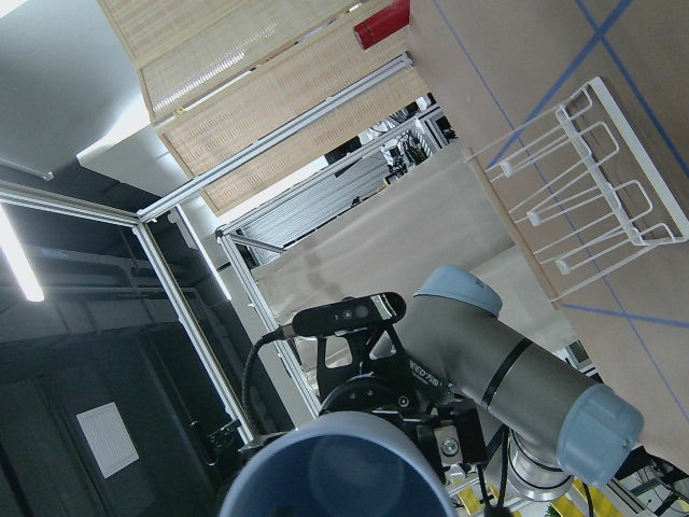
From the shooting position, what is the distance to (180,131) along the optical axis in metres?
1.81

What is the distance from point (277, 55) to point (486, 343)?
158.2cm

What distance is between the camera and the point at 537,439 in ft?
1.48

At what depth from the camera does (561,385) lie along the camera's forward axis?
1.449 ft

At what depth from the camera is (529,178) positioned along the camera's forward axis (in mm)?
1027

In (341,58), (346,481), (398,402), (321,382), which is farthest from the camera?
(341,58)

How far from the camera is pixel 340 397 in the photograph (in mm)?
353

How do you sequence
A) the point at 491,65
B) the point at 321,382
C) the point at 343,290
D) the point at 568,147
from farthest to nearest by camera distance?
the point at 343,290 → the point at 491,65 → the point at 568,147 → the point at 321,382

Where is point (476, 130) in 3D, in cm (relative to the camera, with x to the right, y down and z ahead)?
(31.6, -30.2, 119.2)

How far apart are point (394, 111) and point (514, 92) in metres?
1.05

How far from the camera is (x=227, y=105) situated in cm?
179.7

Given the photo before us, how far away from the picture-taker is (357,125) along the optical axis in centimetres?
185.1

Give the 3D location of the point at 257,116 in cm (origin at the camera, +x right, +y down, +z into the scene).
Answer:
(-31.6, -50.9, 180.6)

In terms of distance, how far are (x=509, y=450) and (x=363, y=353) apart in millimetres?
256

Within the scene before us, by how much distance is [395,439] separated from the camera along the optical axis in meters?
0.25

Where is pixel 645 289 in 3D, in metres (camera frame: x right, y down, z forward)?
(0.482, 0.052, 0.795)

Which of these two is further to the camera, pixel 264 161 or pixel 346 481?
pixel 264 161

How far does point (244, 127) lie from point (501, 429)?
5.031 ft

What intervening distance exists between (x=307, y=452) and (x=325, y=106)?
1223mm

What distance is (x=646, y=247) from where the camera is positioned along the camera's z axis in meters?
0.71

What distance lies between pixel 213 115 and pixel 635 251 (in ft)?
4.87

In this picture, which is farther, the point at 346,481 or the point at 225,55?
the point at 225,55

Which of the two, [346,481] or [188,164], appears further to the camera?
[188,164]
